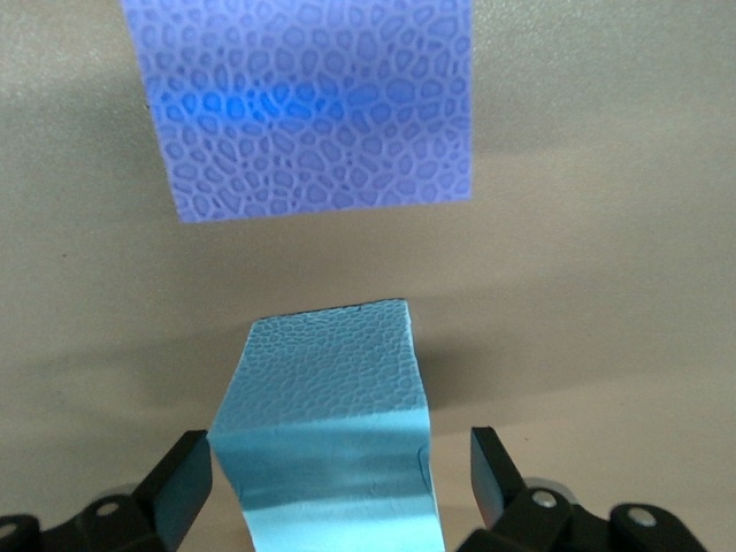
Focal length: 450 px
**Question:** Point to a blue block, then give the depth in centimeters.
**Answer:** 332,449, 12 cm

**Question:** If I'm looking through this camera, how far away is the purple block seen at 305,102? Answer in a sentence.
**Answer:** In camera coordinates, the purple block seen at 305,102 has a depth of 8 cm.

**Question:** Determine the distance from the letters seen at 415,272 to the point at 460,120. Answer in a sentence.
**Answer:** I can't spot any letters.

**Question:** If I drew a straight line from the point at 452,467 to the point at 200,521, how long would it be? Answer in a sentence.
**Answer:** The Euclidean distance from the point at 452,467 to the point at 200,521 measures 13 cm.

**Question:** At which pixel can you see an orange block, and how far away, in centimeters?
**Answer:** This image doesn't seem to have an orange block in it.

